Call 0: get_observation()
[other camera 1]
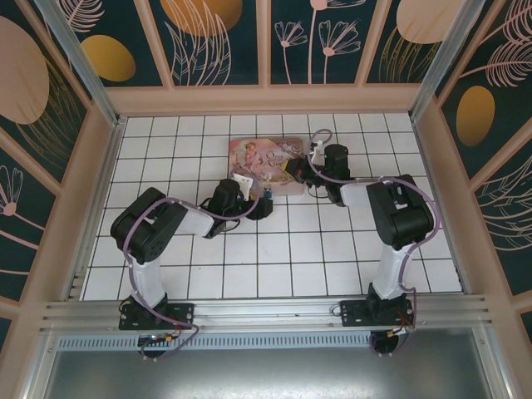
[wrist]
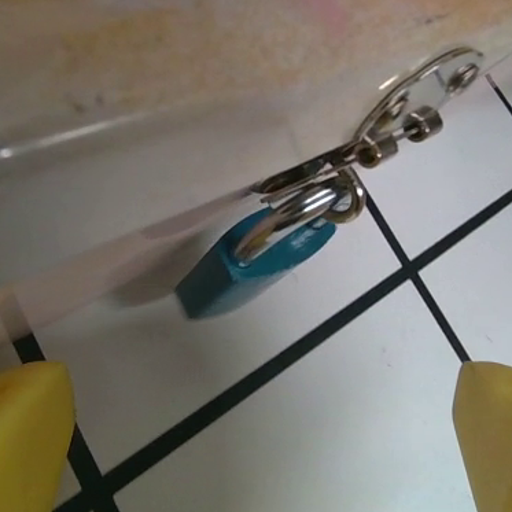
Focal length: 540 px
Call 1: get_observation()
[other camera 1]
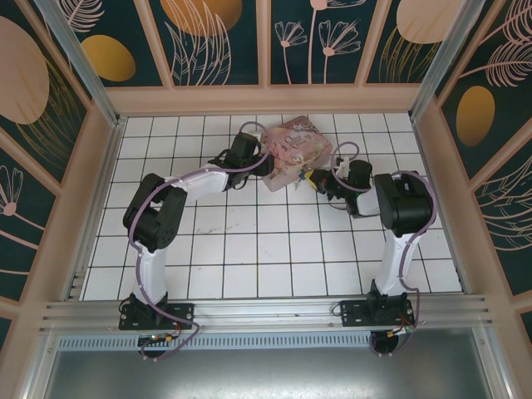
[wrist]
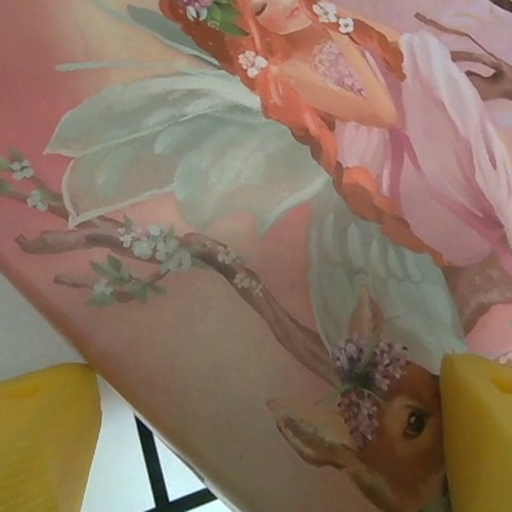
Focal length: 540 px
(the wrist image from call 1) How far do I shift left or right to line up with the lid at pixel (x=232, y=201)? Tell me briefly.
0.6 cm left or so.
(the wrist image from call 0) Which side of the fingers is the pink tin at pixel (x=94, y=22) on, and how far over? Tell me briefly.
Around 1.2 cm left.
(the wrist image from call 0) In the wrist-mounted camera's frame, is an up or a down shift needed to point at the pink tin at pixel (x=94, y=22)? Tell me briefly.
Up.
